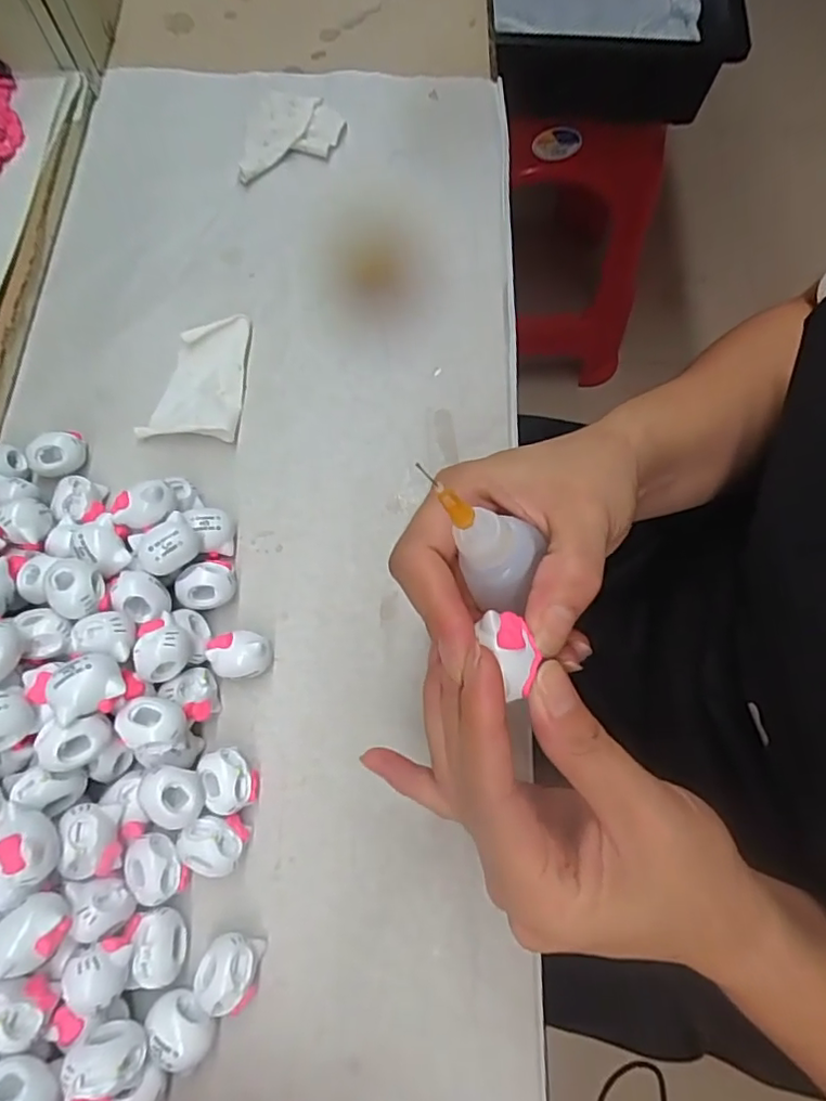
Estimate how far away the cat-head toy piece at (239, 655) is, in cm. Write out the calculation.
Edges: (204, 655), (272, 655)
Physical span ≈ 3.0 cm
Apparent span = 272 - 204 = 68 px
Focal length ≈ 610 px
Depth = focal length · physical span / apparent span = 610 · 3.0 / 68 = 26.9 cm
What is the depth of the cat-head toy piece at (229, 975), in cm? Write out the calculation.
Edges: (237, 932), (215, 1018)
Physical span ≈ 3.4 cm
Apparent span = √((237 - 215)² + (1018 - 932)²) = 89 px
Depth = focal length · physical span / apparent span = 610 · 3.4 / 89 = 23.3 cm
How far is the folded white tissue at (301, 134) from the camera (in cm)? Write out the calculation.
Edges: (245, 130), (345, 129)
Physical span ≈ 6.0 cm
Apparent span = √((345 - 245)² + (130 - 129)²) = 100 px
Depth = focal length · physical span / apparent span = 610 · 6.0 / 100 = 36.6 cm
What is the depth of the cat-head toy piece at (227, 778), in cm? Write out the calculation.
Edges: (227, 747), (227, 816)
Physical span ≈ 2.9 cm
Apparent span = 816 - 747 = 69 px
Depth = focal length · physical span / apparent span = 610 · 2.9 / 69 = 25.6 cm
